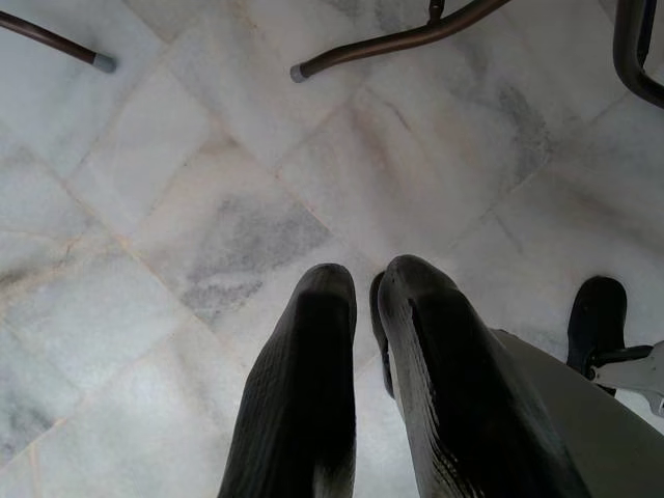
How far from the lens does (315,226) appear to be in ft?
2.18

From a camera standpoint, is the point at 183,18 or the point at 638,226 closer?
the point at 638,226

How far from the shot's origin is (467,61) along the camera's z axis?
65.4cm

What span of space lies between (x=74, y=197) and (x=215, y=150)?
25.5cm

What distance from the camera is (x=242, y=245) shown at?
26.52 inches

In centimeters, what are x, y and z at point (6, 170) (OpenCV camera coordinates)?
(-56.1, -13.4, 71.2)

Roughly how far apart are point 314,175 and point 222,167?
151mm

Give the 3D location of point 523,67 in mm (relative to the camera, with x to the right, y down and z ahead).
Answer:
(291, -281, 649)

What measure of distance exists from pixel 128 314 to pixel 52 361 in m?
0.16

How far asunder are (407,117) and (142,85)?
43.8 cm

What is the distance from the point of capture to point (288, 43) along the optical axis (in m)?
0.67

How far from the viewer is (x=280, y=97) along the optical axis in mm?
673

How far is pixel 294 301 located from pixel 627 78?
21.24 inches

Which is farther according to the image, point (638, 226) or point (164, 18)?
point (164, 18)

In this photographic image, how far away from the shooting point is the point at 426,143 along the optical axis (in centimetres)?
65.7

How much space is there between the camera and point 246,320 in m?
0.67

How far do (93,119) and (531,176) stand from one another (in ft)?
2.35

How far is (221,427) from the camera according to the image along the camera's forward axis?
67.4 centimetres

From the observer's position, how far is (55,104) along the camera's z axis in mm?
706

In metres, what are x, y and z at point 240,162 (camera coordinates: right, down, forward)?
(-0.154, -0.139, 0.676)

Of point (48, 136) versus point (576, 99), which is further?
point (48, 136)
